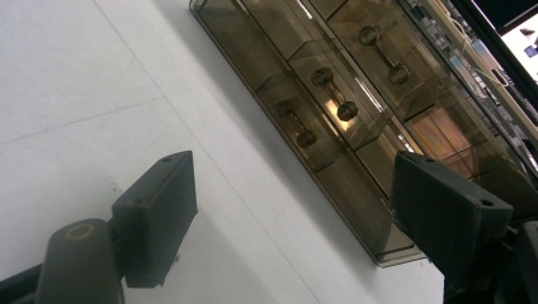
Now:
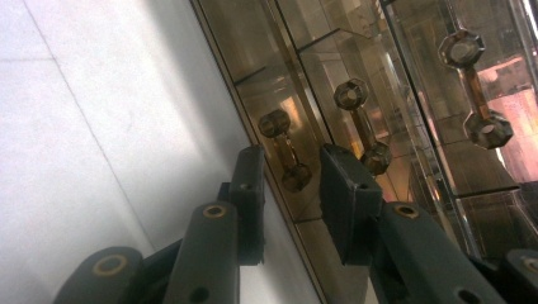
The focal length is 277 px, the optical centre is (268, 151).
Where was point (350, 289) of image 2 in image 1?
[364, 209]
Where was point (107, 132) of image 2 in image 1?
[194, 127]
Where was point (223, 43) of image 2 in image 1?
[243, 68]
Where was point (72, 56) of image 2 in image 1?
[171, 93]
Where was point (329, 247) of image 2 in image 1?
[341, 182]
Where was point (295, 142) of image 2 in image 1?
[300, 117]
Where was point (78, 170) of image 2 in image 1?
[186, 145]
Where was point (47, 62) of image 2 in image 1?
[162, 98]
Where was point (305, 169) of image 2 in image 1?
[310, 132]
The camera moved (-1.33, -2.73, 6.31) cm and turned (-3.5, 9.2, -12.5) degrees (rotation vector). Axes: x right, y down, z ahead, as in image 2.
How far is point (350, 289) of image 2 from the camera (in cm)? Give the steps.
Match in image 1: (364, 209)
Lens distortion: small
Without the rotation = (364, 209) rotated by (3.5, -9.2, 12.5) degrees = (304, 203)
Parallax in y = 203 − 289 = -86 px
Pixels from centre = 203 − 151 = 52 px
Depth = (focal length × move down − pixels from centre × move ahead) ÷ parallax = (277 × (-2.73) − 52 × 6.31) ÷ (-86) = (-756.21 − 328.12) ÷ (-86) = -1084.33 ÷ (-86) = 12.6 cm
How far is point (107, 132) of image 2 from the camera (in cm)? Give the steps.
Match in image 1: (194, 127)
Lens distortion: small
Without the rotation = (194, 127) rotated by (3.5, -9.2, 12.5) degrees = (153, 86)
Parallax in x = 153 − 107 = 46 px
Pixels from centre = 153 − 268 = -115 px
Depth = (focal length × move right − pixels from centre × move ahead) ÷ parallax = (277 × (-1.33) − (-115) × 6.31) ÷ 46 = (-368.41 − (-725.65)) ÷ 46 = 357.24 ÷ 46 = 7.8 cm
